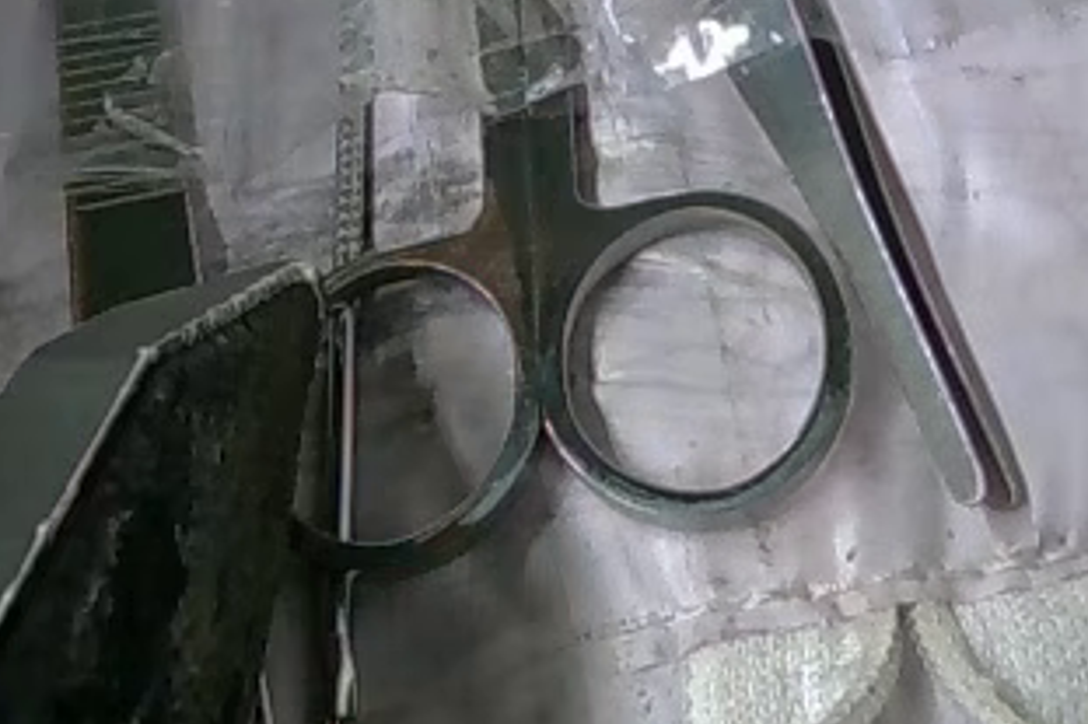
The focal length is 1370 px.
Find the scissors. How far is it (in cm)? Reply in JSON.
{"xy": [544, 246], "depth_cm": 10.4}
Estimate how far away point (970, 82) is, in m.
0.110
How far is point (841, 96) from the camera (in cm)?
10.6
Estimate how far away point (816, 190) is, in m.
0.105
